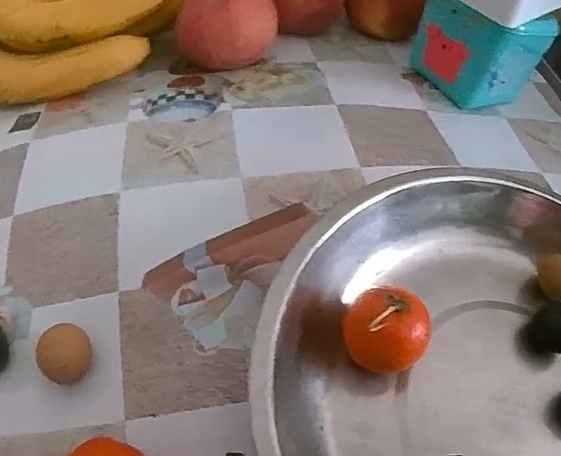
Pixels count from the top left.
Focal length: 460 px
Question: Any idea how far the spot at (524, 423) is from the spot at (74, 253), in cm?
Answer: 24cm

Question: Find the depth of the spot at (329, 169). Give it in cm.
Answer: 26cm

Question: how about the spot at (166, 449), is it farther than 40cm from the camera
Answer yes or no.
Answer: no

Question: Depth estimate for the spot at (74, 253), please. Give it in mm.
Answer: 222mm

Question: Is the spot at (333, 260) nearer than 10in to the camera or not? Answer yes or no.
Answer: yes

